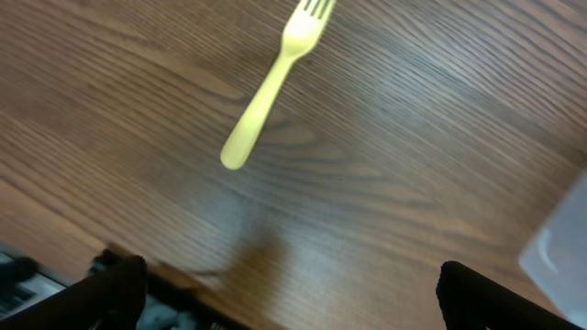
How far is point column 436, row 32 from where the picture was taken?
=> 218 mm from the camera.
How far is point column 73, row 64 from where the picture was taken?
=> 255 mm from the camera.
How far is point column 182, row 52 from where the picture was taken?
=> 242 mm from the camera.
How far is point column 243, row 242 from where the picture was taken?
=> 279 mm from the camera.
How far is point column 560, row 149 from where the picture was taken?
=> 228 mm from the camera.
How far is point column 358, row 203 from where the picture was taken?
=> 257 mm from the camera.
